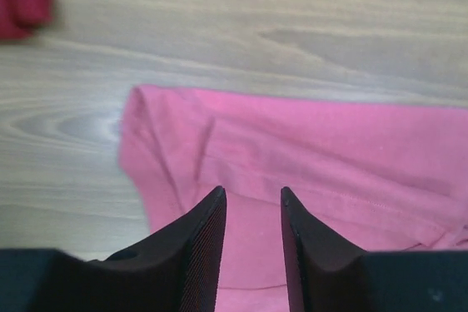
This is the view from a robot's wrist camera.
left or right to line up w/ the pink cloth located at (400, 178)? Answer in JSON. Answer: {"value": "right"}
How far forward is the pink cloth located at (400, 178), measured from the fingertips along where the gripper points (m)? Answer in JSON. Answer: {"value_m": 0.069}
